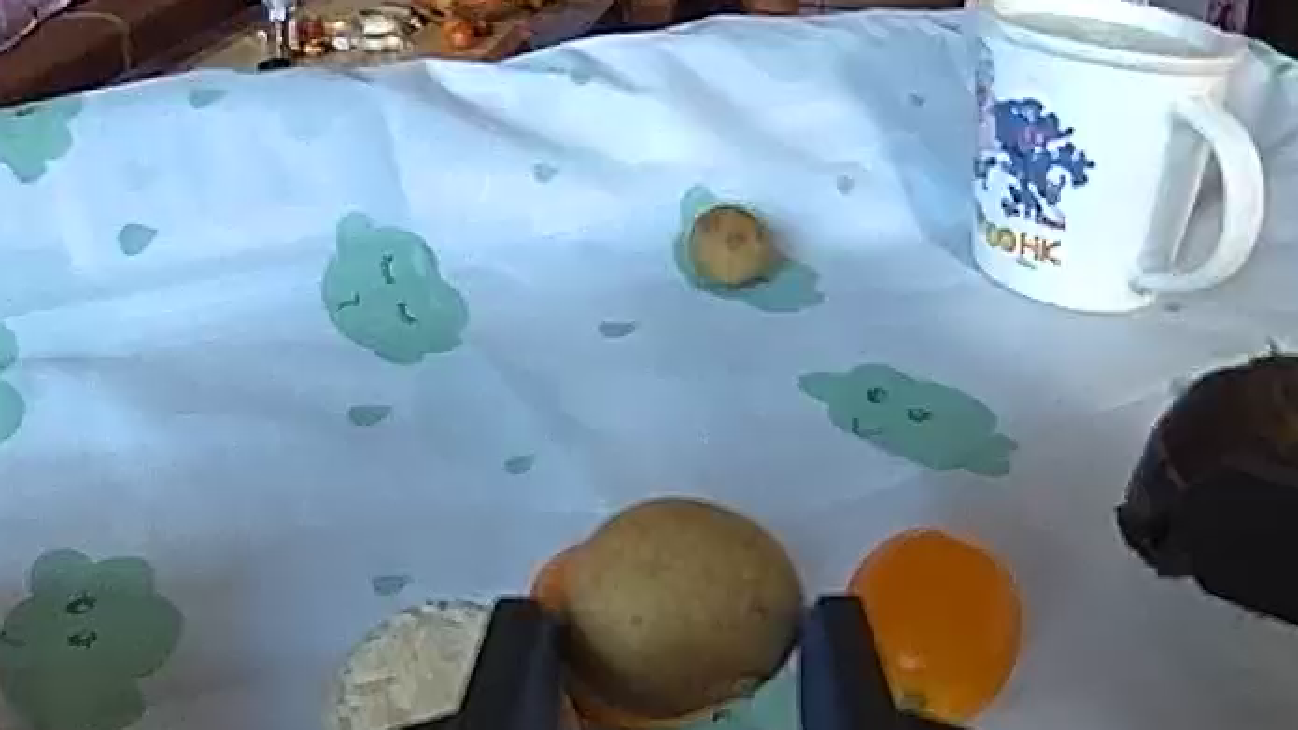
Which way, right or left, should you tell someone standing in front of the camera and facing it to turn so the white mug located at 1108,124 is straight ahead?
Left
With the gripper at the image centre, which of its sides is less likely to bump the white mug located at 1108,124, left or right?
Left
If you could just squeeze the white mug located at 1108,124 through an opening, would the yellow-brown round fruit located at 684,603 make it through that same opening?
Yes
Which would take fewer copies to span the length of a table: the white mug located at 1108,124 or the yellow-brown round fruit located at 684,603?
The white mug
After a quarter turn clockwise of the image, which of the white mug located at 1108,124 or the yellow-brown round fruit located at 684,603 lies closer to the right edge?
The white mug
